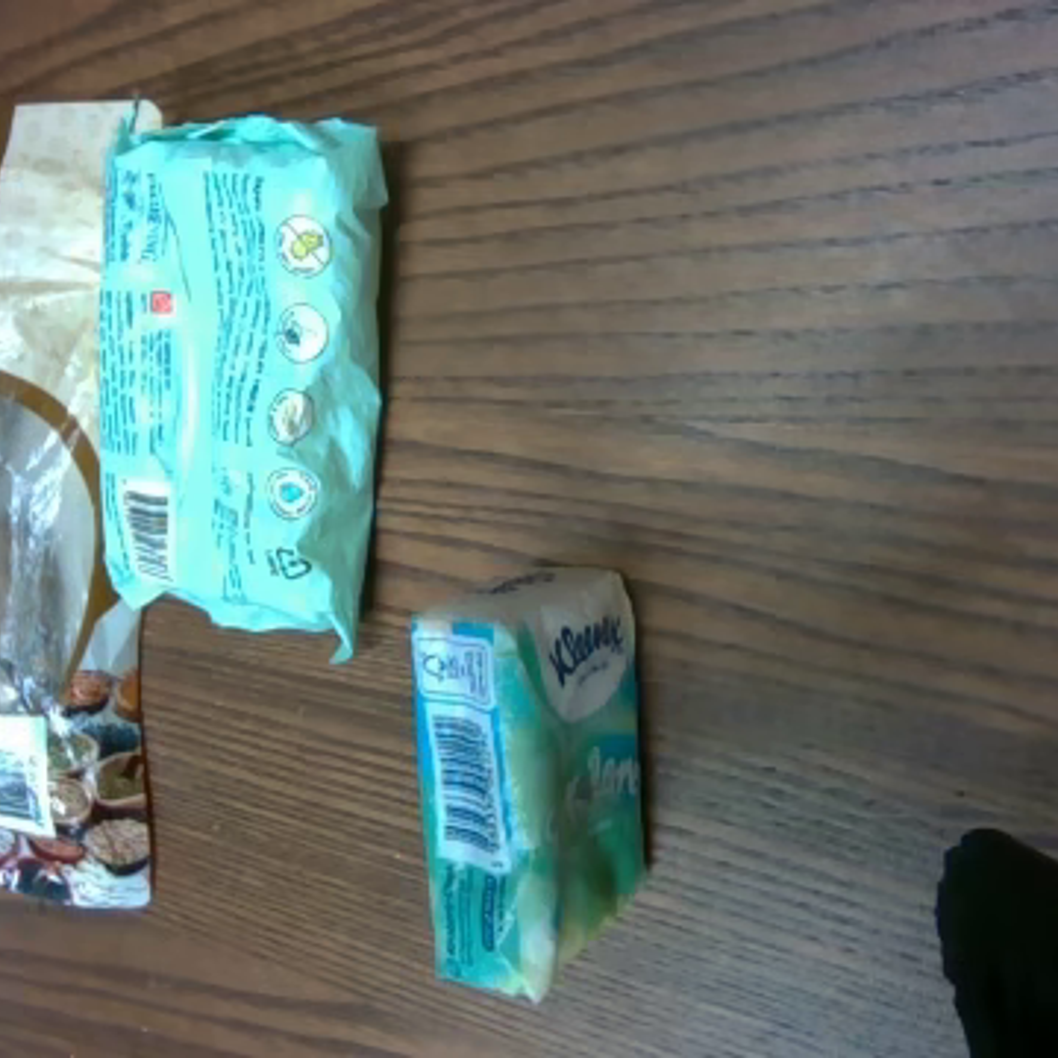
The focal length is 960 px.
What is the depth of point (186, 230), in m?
0.219
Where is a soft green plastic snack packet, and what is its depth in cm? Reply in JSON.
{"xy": [242, 401], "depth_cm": 21.8}
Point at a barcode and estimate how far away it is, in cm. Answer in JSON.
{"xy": [465, 724], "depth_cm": 17.5}
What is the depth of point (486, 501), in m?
0.224
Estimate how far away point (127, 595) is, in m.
0.265
